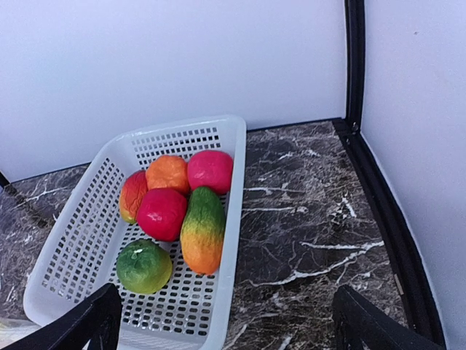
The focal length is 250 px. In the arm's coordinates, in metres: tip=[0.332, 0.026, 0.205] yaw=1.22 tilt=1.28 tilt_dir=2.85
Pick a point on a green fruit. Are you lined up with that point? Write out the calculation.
Green fruit: pixel (144, 266)
Going straight down, the gripper lands: below the image
Offset right in the image ~ -0.133 m
Offset up in the image ~ 0.096 m
Image right, in the arm's axes = (cos(yaw), sin(yaw)) = (cos(1.22), sin(1.22)) = (0.344, 0.939)
Image up, in the arm's axes = (-sin(yaw), cos(yaw)) = (-0.939, 0.344)
Move = offset right * image right + offset up * image up = -0.133 * (0.344, 0.939) + 0.096 * (-0.939, 0.344) = (-0.136, -0.092) m
Target = tip + move = (0.332, 0.026) + (-0.136, -0.092) = (0.196, -0.066) m
Length of the move = sqrt((-0.136)**2 + (-0.092)**2) = 0.164 m
Lined up (within 0.02 m)? 0.164 >= 0.02, so no
